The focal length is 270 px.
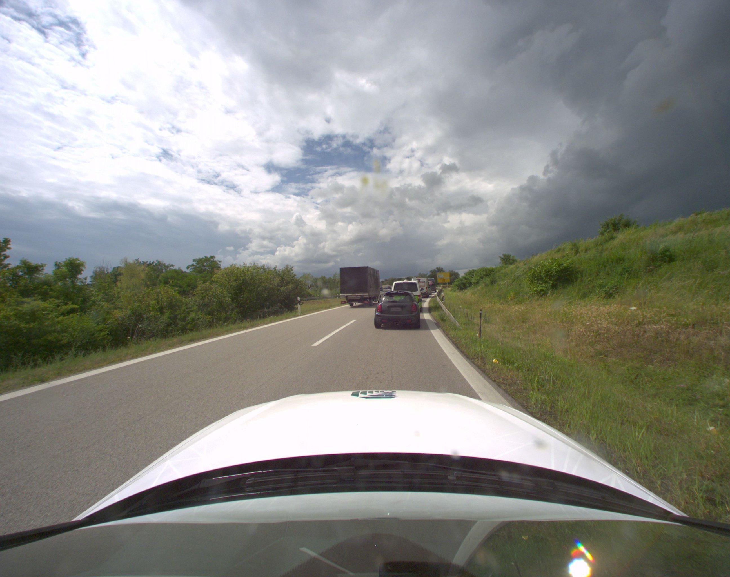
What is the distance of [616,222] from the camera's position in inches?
1506

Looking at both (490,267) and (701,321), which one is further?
(490,267)

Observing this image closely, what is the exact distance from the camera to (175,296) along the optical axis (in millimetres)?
16141

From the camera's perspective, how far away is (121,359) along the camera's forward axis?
6237 millimetres

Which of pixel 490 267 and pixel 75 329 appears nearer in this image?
pixel 75 329

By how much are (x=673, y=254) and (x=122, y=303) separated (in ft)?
93.7

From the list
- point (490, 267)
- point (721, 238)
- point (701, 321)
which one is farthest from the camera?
point (490, 267)

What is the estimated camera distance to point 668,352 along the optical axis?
5164 mm

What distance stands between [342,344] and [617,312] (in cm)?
702

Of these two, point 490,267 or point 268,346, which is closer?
point 268,346

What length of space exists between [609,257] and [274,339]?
59.0ft

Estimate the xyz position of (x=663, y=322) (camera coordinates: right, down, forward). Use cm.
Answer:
(633, 76, 590)

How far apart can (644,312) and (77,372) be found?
1278 centimetres

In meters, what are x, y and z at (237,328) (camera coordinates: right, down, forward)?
(-5.42, 1.68, 11.18)

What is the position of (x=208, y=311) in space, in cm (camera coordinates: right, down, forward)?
(-1058, 161, 1789)

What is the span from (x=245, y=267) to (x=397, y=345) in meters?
17.1

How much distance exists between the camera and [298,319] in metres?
14.4

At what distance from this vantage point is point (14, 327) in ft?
27.8

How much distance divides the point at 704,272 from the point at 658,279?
164cm

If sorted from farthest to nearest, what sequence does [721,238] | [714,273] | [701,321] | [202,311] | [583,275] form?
[202,311]
[583,275]
[721,238]
[714,273]
[701,321]

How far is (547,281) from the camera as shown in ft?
56.5

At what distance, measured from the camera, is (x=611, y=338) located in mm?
6459

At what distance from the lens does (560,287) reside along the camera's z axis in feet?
53.9
